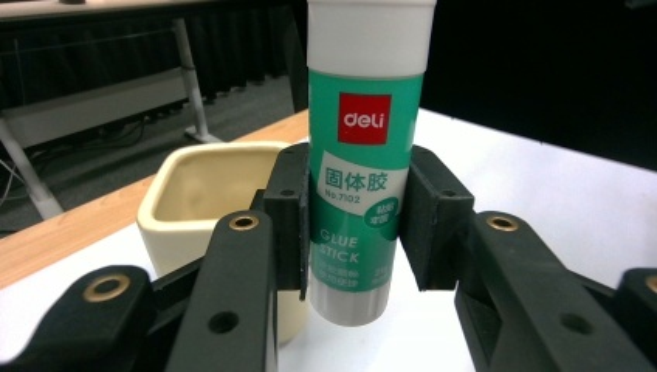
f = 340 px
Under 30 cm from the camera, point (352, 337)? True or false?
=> true
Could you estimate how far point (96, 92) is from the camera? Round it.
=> 141 cm
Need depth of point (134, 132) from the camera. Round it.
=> 195 cm
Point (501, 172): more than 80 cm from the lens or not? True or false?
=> false
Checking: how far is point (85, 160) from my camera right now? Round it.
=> 169 cm
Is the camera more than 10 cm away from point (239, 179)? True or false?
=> true
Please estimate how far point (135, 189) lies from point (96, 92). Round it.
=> 133 cm
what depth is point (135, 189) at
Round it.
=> 39 cm
